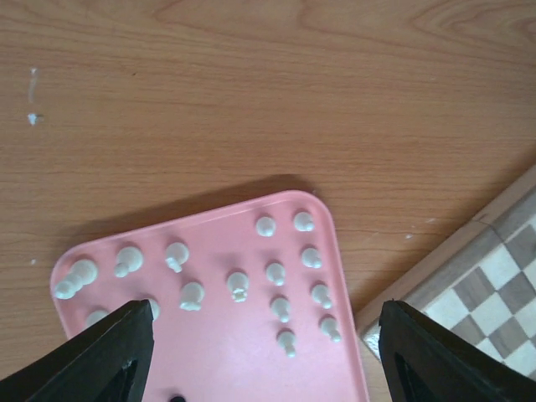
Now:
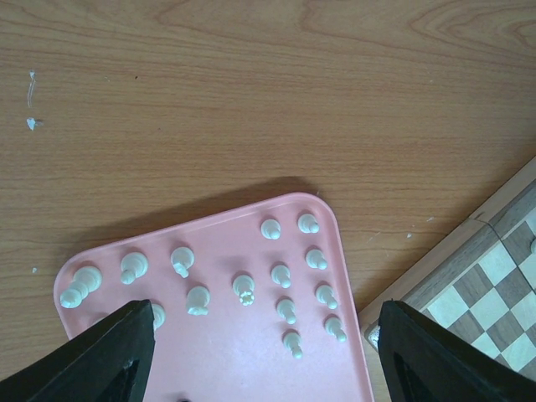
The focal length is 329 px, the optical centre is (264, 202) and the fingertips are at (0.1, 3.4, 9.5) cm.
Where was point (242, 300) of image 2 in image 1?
[235, 296]
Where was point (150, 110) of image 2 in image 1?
[147, 106]
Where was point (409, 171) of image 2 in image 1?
[409, 170]
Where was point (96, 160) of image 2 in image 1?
[94, 155]
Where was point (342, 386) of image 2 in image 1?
[337, 387]
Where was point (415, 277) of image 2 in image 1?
[414, 279]
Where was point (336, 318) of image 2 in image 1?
[331, 318]
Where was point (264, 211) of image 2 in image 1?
[259, 208]
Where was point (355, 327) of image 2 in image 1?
[351, 328]
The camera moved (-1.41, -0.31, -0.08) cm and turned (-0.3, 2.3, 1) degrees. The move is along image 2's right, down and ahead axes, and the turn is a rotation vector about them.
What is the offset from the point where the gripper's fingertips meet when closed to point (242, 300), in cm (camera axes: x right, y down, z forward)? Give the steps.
Same point in image 1: (235, 296)
Lens distortion: small
Without the rotation = (235, 296) rotated by (0.3, -2.3, -1) degrees = (223, 295)
Disparity in x = 223 − 242 = -19 px
Pixels from centre = 223 − 264 = -41 px
Depth = (focal length × move right − pixels from centre × move ahead) / disparity = (329 × (-1.41) − (-41) × (-0.08)) / (-19) = (-463.89 − 3.28) / (-19) = -467.17 / (-19) = 24.6 cm
Right of the camera = (x − centre x) × depth / focal length = (242 − 264) × 24.6 / 329 = -1.6 cm
Down from the camera = (y − centre y) × depth / focal length = (300 − 202) × 24.6 / 329 = 7.3 cm
From the fingertips = (right, down, depth) − fingertips = (-1.6, 7.3, 24.6) − (0.1, 3.4, 9.5) = (-1.7, 3.9, 15.1) cm
Would the fingertips close on that exact spot? no
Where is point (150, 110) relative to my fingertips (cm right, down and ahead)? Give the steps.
Same point in image 1: (147, 106)
Lens distortion: small
Without the rotation = (147, 106) rotated by (0.3, -2.3, -1) degrees = (130, 105)
Disparity in x = 130 − 150 = -20 px
Pixels from centre = 130 − 264 = -134 px
Depth = (focal length × move right − pixels from centre × move ahead) / disparity = (329 × (-1.41) − (-134) × (-0.08)) / (-20) = (-463.89 − 10.72) / (-20) = -474.61 / (-20) = 23.7 cm
Right of the camera ≈ -8.4 cm
Down from the camera ≈ -6.8 cm
From the fingertips = (right, down, depth) − fingertips = (-8.4, -6.8, 23.7) − (0.1, 3.4, 9.5) = (-8.5, -10.2, 14.2) cm
Would the fingertips close on that exact spot? no
